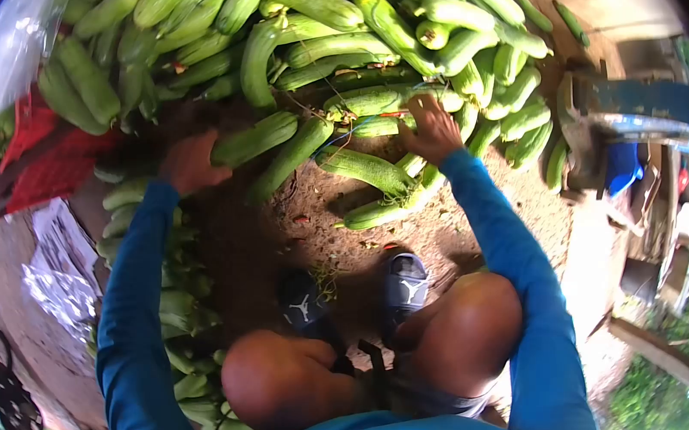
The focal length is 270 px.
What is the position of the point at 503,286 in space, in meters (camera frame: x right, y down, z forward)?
(0.186, 0.079, 0.260)

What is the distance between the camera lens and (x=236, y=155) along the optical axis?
1.443 ft

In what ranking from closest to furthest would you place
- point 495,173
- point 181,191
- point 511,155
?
point 181,191 → point 511,155 → point 495,173

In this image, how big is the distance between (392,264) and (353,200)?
0.186m

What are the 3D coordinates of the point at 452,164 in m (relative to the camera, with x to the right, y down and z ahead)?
(0.160, -0.077, 0.363)

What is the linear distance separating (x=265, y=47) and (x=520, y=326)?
56.2 centimetres

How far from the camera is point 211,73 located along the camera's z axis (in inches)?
16.87

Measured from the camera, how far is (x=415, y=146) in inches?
15.89

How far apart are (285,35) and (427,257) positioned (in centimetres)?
61.3

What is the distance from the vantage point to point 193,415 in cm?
53.9

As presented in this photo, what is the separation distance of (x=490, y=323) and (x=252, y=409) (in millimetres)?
270

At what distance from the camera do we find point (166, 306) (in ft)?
1.445

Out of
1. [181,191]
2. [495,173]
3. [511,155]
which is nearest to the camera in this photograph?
[181,191]

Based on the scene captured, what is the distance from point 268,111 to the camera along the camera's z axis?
50.2 centimetres

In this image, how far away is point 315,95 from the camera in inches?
20.99

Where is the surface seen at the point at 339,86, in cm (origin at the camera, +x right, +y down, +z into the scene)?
(-0.8, -26.3, 49.5)

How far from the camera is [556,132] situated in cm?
59.7

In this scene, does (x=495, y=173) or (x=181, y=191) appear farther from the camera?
(x=495, y=173)

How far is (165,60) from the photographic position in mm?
375

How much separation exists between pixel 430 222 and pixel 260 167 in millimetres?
427

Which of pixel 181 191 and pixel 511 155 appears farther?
pixel 511 155

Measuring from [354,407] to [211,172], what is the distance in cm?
43.1
